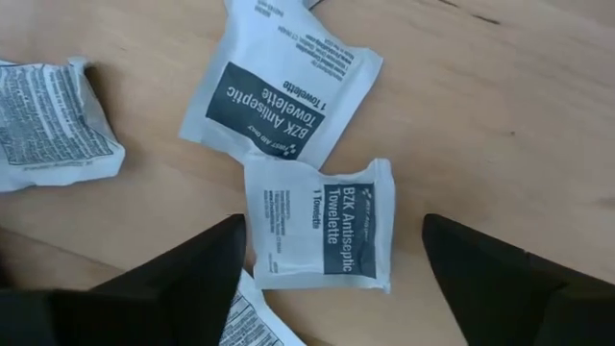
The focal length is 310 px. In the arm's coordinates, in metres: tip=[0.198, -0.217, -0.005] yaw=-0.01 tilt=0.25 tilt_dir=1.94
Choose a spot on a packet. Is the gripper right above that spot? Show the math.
Packet: at (321, 215)
Where the gripper would land: (338, 228)
Gap right in the image ≈ -0.006 m
Gap up in the image ≈ 0.005 m
Image right, in the arm's axes = (cos(yaw), sin(yaw)) = (cos(-0.01), sin(-0.01)) = (1.000, -0.010)
Image up, in the arm's axes = (-sin(yaw), cos(yaw)) = (0.010, 1.000)
Move = gap right · image right + gap up · image up = -0.006 · (1.000, -0.010) + 0.005 · (0.010, 1.000) = (-0.006, 0.005) m
Target = tip + move = (0.198, -0.217) + (-0.006, 0.005) = (0.192, -0.212) m
Distance to move = √((-0.006)² + 0.005²) = 0.008 m
Lined up (within 0.02 m)? 0.008 < 0.02, so yes
